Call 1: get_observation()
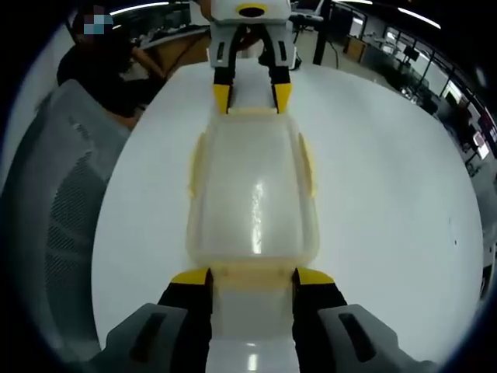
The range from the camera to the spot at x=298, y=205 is 14.6 cm.
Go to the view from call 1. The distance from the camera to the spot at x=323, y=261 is 12.4 cm.
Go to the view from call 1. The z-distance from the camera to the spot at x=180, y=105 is 22.5 cm.
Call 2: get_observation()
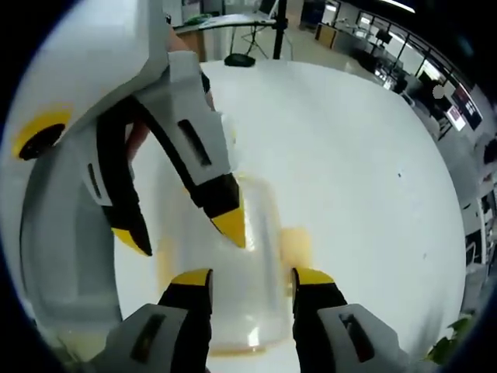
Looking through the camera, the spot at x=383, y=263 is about 19.3 cm away.
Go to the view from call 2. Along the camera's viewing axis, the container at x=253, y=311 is 16.9 cm out.
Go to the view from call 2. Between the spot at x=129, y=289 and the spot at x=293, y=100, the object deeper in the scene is the spot at x=293, y=100.
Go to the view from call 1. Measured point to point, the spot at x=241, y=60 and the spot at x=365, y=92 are 32.1 cm apart.
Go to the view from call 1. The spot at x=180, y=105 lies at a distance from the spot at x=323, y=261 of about 28.6 cm.
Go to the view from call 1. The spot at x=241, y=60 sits 32.1 cm from the camera.
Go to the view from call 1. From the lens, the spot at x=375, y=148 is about 18.5 cm away.
